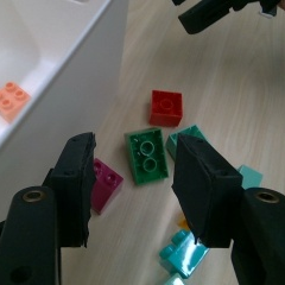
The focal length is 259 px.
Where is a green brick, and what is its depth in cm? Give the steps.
Position in the image: (147, 155)
Endpoints: (142, 130), (151, 182)
Size in pixels = √((151 − 142)² + (182 − 130)²) = 53 px
True size ≈ 4.9 cm
Distance from the camera = focal length × true size / size in pixels = 259 × 4.9 / 53 = 23.9 cm
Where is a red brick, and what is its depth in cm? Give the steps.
Position in the image: (166, 107)
Endpoints: (164, 126), (168, 91)
Size in pixels = √((168 − 164)² + (126 − 91)²) = 35 px
True size ≈ 3.8 cm
Distance from the camera = focal length × true size / size in pixels = 259 × 3.8 / 35 = 28.1 cm
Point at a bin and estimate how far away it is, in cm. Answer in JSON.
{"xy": [58, 112], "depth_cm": 13.9}
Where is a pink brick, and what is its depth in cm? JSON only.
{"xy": [9, 100], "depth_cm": 25.7}
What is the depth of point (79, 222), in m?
0.078
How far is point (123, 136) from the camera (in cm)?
27.3
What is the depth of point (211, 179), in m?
0.074
